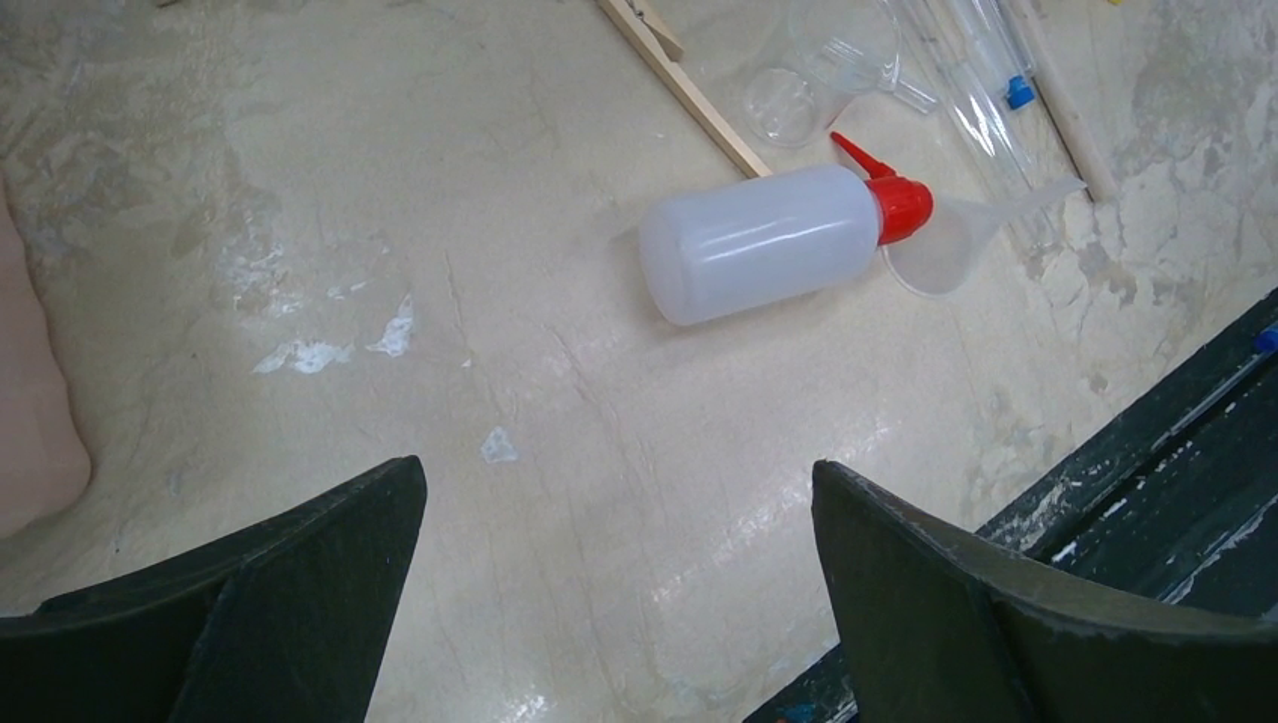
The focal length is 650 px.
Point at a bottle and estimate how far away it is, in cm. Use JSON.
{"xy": [748, 244], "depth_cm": 28.6}
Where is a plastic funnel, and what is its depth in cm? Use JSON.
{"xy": [933, 259], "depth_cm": 37.2}
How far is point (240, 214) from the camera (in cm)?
28.8
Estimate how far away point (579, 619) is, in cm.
30.7
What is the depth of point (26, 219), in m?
0.27
